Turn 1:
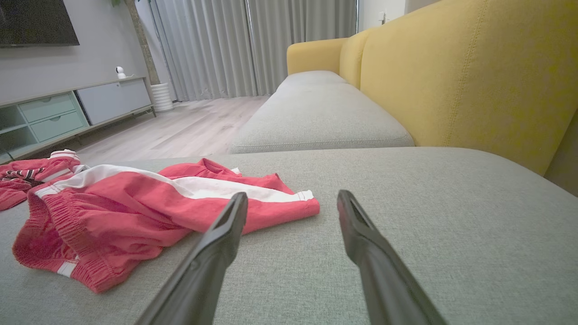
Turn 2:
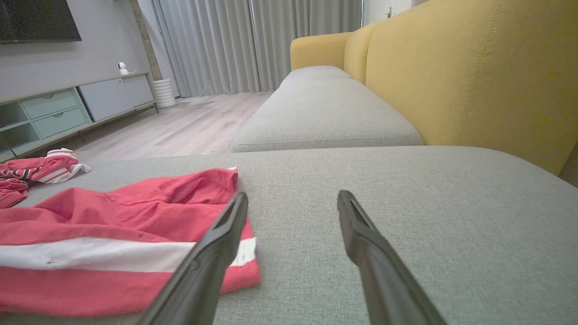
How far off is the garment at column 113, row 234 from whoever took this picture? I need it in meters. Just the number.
0.20
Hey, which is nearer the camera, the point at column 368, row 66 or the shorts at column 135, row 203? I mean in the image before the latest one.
shorts at column 135, row 203
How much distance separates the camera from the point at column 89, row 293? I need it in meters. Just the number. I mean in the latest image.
0.18
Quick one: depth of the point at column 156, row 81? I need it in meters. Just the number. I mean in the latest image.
2.90
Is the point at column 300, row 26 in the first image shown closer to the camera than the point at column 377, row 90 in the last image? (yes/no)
no
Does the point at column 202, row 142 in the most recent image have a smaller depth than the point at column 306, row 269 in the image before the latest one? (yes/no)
no
